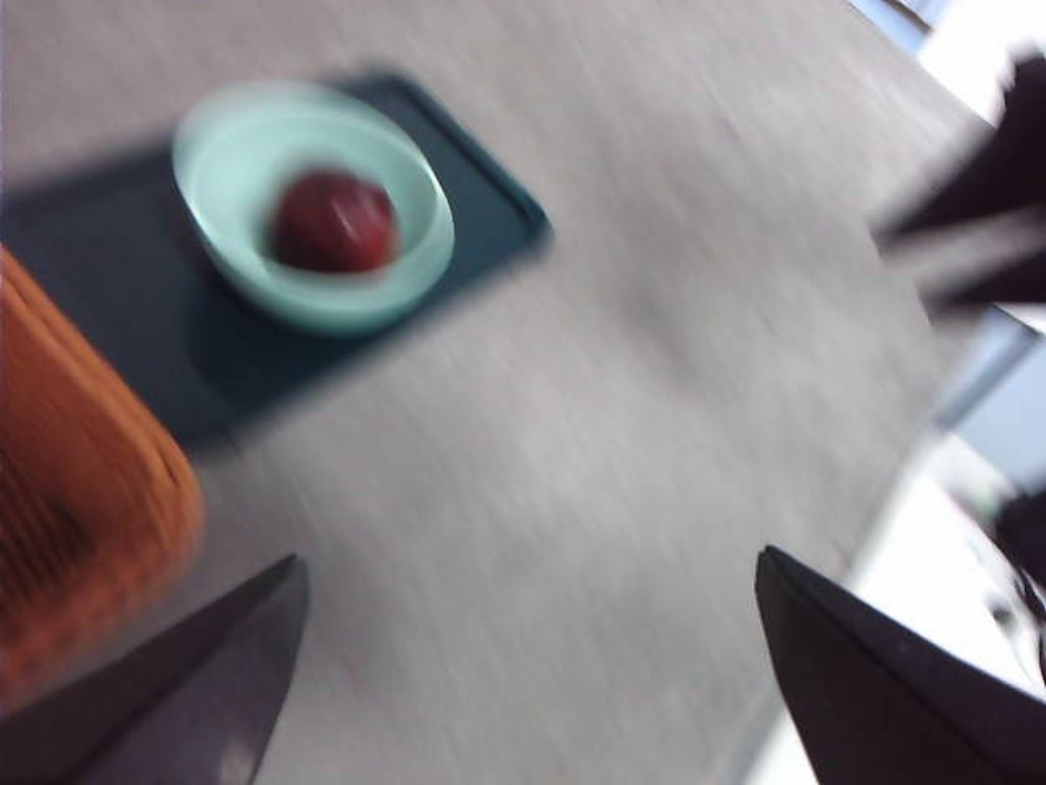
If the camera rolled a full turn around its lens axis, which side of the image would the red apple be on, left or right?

left

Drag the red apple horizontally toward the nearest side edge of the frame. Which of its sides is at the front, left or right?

left

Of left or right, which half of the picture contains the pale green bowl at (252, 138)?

left

